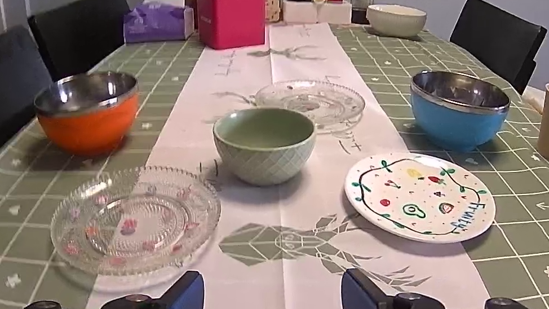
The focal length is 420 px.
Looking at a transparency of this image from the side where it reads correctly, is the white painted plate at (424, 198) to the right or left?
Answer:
right
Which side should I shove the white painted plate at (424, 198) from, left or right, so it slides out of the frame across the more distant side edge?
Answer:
right
